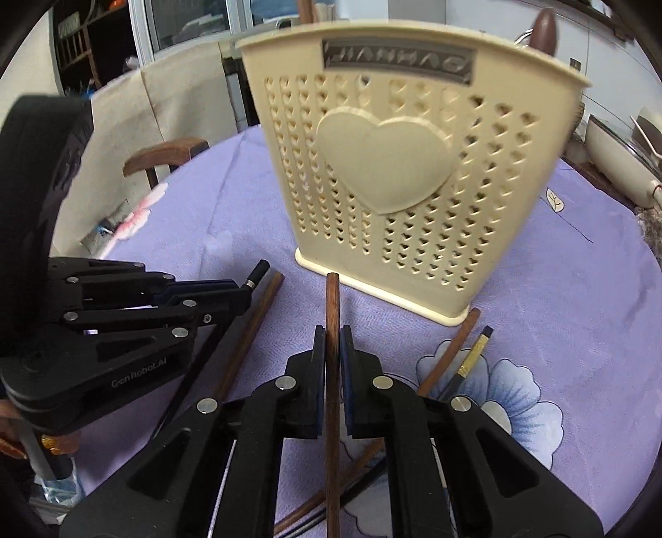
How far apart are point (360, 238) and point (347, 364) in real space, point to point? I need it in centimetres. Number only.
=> 7.1
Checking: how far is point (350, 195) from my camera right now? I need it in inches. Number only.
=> 4.9
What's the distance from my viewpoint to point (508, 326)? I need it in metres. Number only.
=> 0.143
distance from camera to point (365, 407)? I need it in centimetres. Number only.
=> 7.1
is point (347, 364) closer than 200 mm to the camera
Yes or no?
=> Yes
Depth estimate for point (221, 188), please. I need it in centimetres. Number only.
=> 27.5
